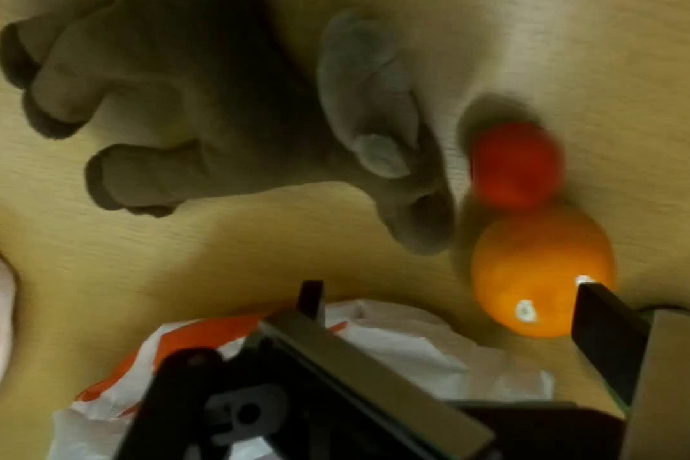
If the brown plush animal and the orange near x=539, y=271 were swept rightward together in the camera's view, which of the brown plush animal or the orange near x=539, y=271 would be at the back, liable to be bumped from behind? The brown plush animal
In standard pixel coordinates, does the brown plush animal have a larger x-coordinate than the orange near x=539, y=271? No
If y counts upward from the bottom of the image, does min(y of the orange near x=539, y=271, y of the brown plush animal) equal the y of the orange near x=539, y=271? Yes
